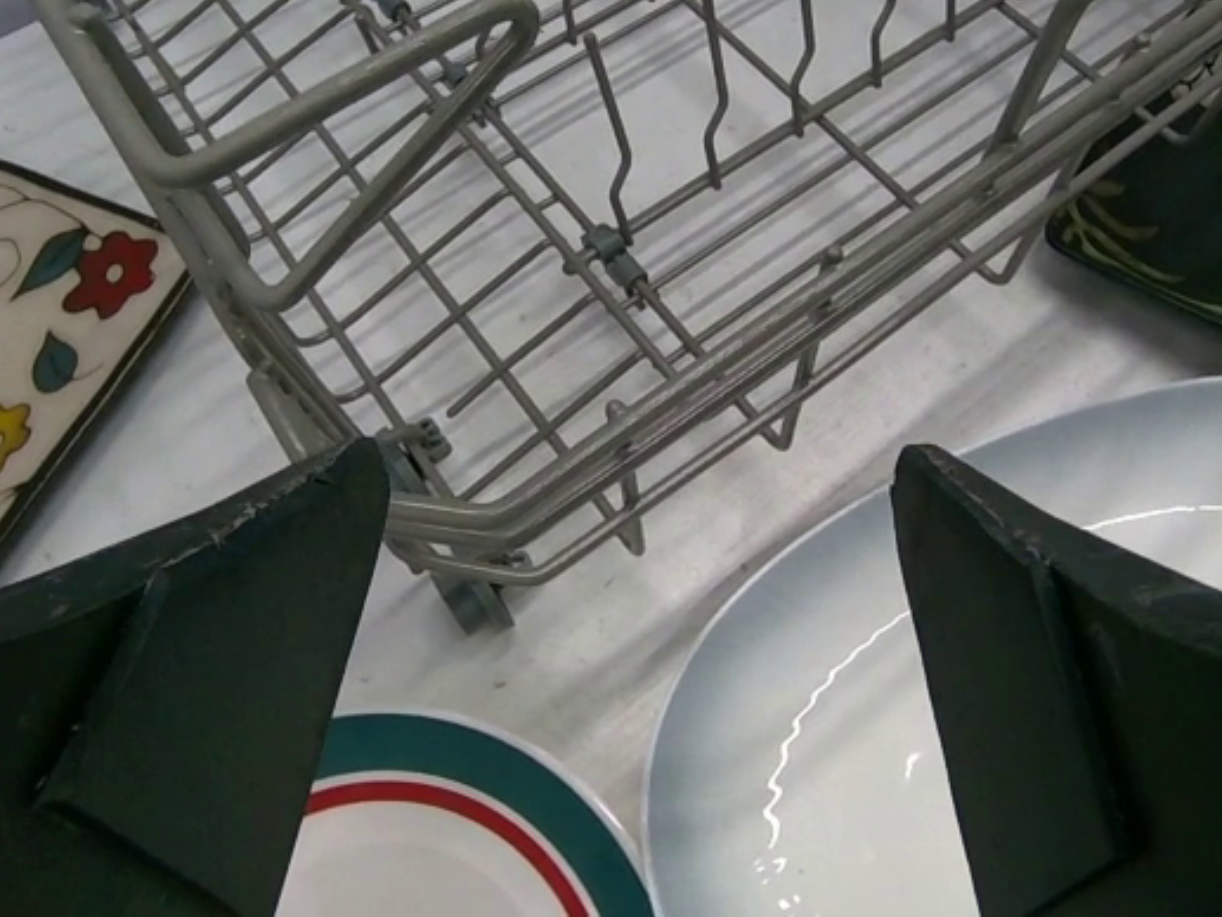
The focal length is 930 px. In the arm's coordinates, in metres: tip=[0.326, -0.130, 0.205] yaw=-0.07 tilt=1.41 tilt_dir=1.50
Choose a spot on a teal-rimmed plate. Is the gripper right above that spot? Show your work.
Teal-rimmed plate: pixel (436, 811)
Where the gripper would land: (667, 672)
Gap right in the image ≈ -0.073 m
Gap up in the image ≈ -0.039 m
Image right, in the arm's axes = (cos(yaw), sin(yaw)) = (cos(-0.07), sin(-0.07)) = (0.998, -0.070)
Image up, in the arm's axes = (-sin(yaw), cos(yaw)) = (0.070, 0.998)
Move = gap right × image right + gap up × image up = -0.073 × (0.998, -0.070) + (-0.039) × (0.070, 0.998) = (-0.076, -0.034) m
Goal = tip + move = (0.326, -0.130) + (-0.076, -0.034) = (0.250, -0.164) m
Length of the move = √((-0.076)² + (-0.034)²) = 0.083 m
Lined up (within 0.02 m)? 0.083 ≥ 0.02, so no
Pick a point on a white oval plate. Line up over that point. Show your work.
White oval plate: pixel (797, 800)
Where the gripper would land: (667, 672)
Gap right in the image ≈ 0.042 m
Gap up in the image ≈ -0.035 m
Image right, in the arm's axes = (cos(yaw), sin(yaw)) = (cos(-0.07), sin(-0.07)) = (0.998, -0.070)
Image up, in the arm's axes = (-sin(yaw), cos(yaw)) = (0.070, 0.998)
Move = gap right × image right + gap up × image up = 0.042 × (0.998, -0.070) + (-0.035) × (0.070, 0.998) = (0.039, -0.038) m
Goal = tip + move = (0.326, -0.130) + (0.039, -0.038) = (0.365, -0.168) m
Length of the move = √(0.039² + (-0.038)²) = 0.054 m
Lined up before moving (within 0.02 m)? 0.054 ≥ 0.02, so no
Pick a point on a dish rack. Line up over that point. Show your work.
Dish rack: pixel (556, 119)
Where the gripper would land: (667, 672)
Gap right in the image ≈ -0.053 m
Gap up in the image ≈ 0.249 m
Image right, in the arm's axes = (cos(yaw), sin(yaw)) = (cos(-0.07), sin(-0.07)) = (0.998, -0.070)
Image up, in the arm's axes = (-sin(yaw), cos(yaw)) = (0.070, 0.998)
Move = gap right × image right + gap up × image up = -0.053 × (0.998, -0.070) + 0.249 × (0.070, 0.998) = (-0.035, 0.252) m
Goal = tip + move = (0.326, -0.130) + (-0.035, 0.252) = (0.291, 0.122) m
Length of the move = √((-0.035)² + 0.252²) = 0.254 m
Lined up before moving (within 0.02 m)? 0.254 ≥ 0.02, so no
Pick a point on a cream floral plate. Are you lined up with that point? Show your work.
Cream floral plate: pixel (57, 284)
Where the gripper would land: (667, 672)
Gap right in the image ≈ -0.261 m
Gap up in the image ≈ 0.161 m
Image right, in the arm's axes = (cos(yaw), sin(yaw)) = (cos(-0.07), sin(-0.07)) = (0.998, -0.070)
Image up, in the arm's axes = (-sin(yaw), cos(yaw)) = (0.070, 0.998)
Move = gap right × image right + gap up × image up = -0.261 × (0.998, -0.070) + 0.161 × (0.070, 0.998) = (-0.249, 0.179) m
Goal = tip + move = (0.326, -0.130) + (-0.249, 0.179) = (0.077, 0.049) m
Length of the move = √((-0.249)² + 0.179²) = 0.307 m
Lined up (within 0.02 m)? 0.307 ≥ 0.02, so no
